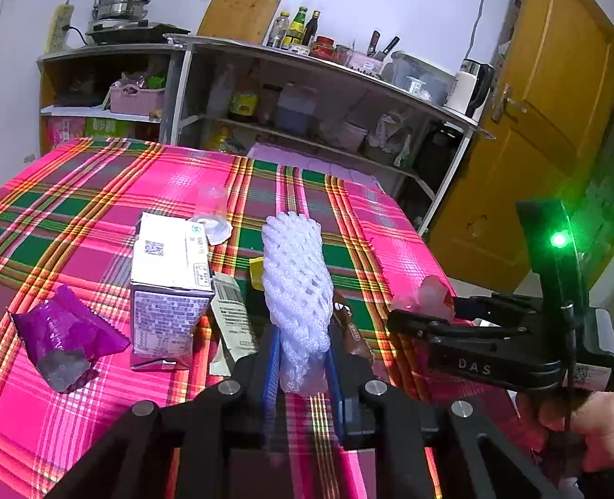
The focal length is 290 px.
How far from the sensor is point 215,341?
0.545 feet

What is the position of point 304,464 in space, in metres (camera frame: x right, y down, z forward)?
(-0.001, 0.112, 0.118)

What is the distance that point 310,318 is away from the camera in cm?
11.6

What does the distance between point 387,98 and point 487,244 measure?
86.1cm

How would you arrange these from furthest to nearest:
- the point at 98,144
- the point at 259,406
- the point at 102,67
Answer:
1. the point at 102,67
2. the point at 98,144
3. the point at 259,406

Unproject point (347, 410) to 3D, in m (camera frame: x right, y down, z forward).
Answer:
(0.011, 0.044, 0.069)

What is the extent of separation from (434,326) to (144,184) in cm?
32.5

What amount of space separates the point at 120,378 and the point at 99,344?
2.3 cm

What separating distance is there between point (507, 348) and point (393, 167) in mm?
1190

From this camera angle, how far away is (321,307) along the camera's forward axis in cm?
12.5

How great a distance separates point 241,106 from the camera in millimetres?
1066

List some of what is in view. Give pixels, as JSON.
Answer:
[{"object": "white foam net", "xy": [296, 287]}]

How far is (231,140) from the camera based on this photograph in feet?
3.903

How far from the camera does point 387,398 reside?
7.0 centimetres

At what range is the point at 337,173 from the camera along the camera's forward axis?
1085mm

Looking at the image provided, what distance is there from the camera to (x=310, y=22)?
94.7cm

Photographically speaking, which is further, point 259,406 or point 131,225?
point 131,225

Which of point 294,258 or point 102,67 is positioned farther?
point 102,67
